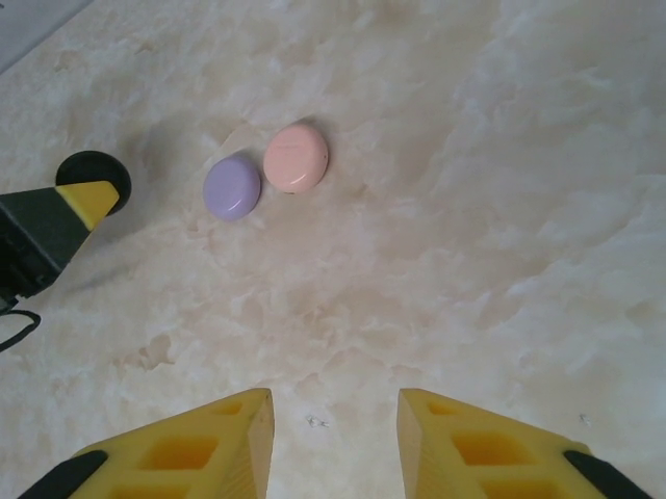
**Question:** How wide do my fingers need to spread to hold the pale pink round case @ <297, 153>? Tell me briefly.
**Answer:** roughly 2 in

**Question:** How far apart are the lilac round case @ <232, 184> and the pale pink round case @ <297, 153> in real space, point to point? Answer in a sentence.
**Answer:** I'd say 2 in.

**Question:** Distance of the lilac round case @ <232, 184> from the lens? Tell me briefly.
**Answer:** Depth: 12 in.

